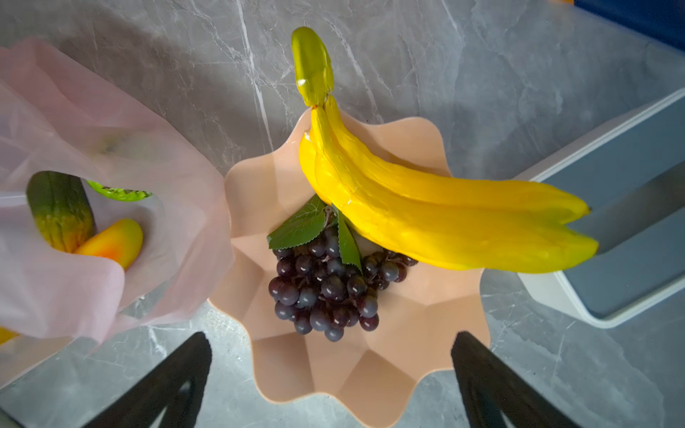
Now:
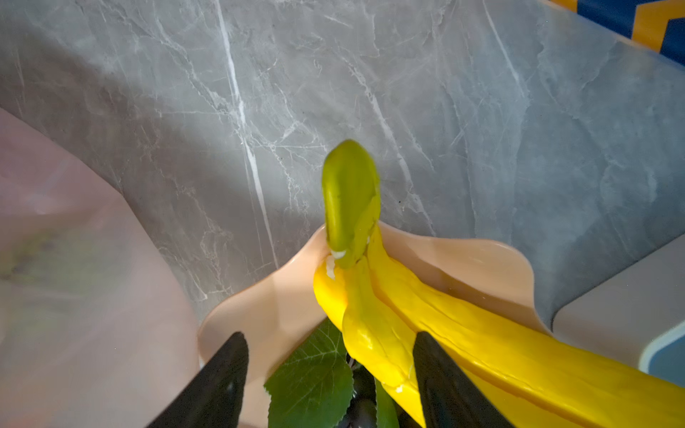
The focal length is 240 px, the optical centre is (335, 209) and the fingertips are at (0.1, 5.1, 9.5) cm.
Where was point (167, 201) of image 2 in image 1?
[198, 126]
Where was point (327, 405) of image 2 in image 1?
[307, 231]
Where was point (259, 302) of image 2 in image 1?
[262, 171]
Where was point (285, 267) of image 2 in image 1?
[280, 148]
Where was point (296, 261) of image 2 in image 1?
[287, 144]
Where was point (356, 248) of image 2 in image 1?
[315, 91]
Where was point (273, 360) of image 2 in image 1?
[273, 223]
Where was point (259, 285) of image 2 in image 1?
[262, 157]
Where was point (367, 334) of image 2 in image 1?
[327, 164]
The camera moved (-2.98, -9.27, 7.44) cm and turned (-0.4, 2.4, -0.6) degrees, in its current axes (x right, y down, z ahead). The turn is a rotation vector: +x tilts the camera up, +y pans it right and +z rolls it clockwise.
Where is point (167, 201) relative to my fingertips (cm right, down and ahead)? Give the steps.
In image 1: (198, 126)
Lens distortion: small, but non-square pixels can throw off triangulation
Estimated depth ≈ 21.7 cm
Right of the camera = (x - centre x) * depth / focal length = (167 - 335) * 21.7 / 240 = -15.2 cm
Down from the camera = (y - centre y) * depth / focal length = (201 - 209) * 21.7 / 240 = -0.7 cm
From the fingertips = (right, down, depth) - fingertips = (-15.2, -0.7, 21.7) - (0.1, 5.1, 9.5) = (-15.3, -5.8, 12.2) cm
Would the fingertips close on that exact spot? no
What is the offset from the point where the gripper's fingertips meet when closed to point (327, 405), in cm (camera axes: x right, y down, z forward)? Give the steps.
In image 1: (307, 231)
Lens distortion: small
Without the rotation = (307, 231) rotated by (0.4, -2.4, 0.6) degrees = (297, 229)
Parallax in y = 229 - 405 = -176 px
Pixels from centre = 229 - 209 = 20 px
Depth = (focal length * move down - pixels from centre * move ahead) / parallax = (240 * (-9.27) - 20 * 7.44) / (-176) = (-2224.8 - 148.8) / (-176) = -2373.6 / (-176) = 13.5 cm
Right of the camera ≈ -0.4 cm
Down from the camera ≈ 10.3 cm
From the fingertips = (right, down, depth) - fingertips = (-0.4, 10.3, 13.5) - (0.1, 5.1, 9.5) = (-0.5, 5.2, 4.0) cm
Would the fingertips close on that exact spot? no
